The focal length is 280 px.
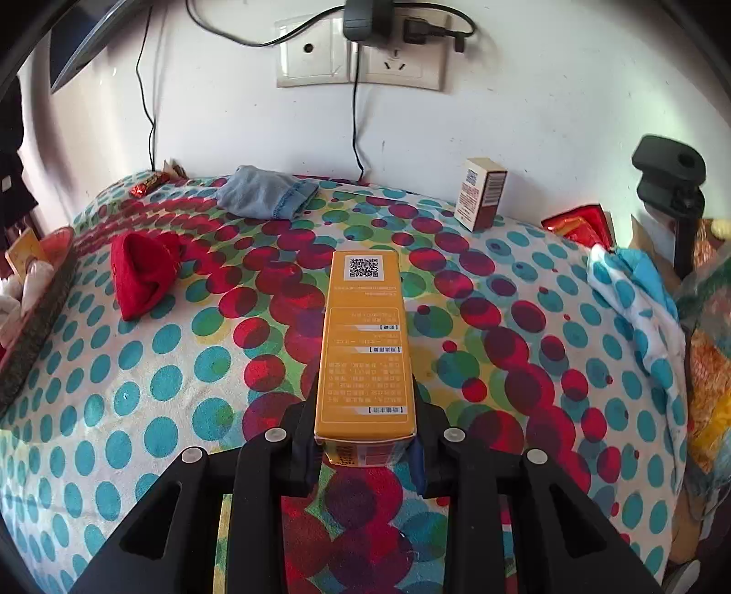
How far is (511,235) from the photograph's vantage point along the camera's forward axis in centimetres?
23.6

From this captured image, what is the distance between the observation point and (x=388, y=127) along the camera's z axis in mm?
236

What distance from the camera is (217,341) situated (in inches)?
6.06

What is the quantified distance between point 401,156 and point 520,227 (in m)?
0.141

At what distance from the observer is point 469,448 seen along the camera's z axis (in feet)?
0.227

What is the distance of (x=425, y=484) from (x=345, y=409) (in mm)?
31

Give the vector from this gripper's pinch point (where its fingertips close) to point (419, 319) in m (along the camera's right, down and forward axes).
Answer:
(0.032, -0.031, 0.039)

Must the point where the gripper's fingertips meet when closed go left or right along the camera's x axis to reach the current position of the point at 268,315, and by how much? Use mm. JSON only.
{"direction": "left", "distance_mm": 61}

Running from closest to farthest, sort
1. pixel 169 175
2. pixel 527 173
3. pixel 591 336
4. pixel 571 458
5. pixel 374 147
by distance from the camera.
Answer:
1. pixel 571 458
2. pixel 591 336
3. pixel 527 173
4. pixel 374 147
5. pixel 169 175

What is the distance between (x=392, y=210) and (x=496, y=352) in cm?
16.4

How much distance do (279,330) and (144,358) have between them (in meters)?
0.099

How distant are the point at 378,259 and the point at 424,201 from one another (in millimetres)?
182

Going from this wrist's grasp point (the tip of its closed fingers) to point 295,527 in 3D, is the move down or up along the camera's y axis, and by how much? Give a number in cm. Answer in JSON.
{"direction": "down", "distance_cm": 5.6}

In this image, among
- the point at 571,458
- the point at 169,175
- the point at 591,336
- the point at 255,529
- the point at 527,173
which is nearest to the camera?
the point at 255,529

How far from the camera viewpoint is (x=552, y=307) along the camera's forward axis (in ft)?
0.576

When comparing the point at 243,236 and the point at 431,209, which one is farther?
the point at 431,209

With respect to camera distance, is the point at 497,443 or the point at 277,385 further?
the point at 277,385

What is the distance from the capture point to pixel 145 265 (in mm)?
142

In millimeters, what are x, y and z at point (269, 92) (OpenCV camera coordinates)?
(-106, -242, 230)

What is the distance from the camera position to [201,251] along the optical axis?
213mm

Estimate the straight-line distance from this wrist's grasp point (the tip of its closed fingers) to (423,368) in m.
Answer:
0.035

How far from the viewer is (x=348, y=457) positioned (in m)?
0.086

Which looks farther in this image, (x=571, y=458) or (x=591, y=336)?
(x=591, y=336)

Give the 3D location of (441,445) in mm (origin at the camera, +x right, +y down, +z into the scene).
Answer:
(22, 40, 73)

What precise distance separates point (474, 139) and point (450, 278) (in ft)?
0.493

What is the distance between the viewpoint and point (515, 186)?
0.238 metres

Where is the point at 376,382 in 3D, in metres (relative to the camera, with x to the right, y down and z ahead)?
(0.003, 0.021, 0.081)
